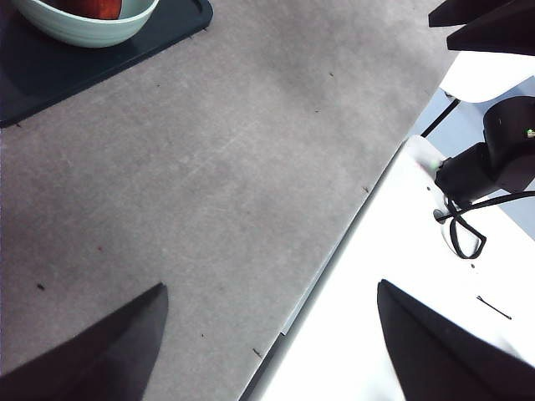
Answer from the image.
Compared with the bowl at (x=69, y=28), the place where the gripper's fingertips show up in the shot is lower.
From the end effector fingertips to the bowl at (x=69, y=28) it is 26.6 centimeters.
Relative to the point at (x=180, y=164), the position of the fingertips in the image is lower.
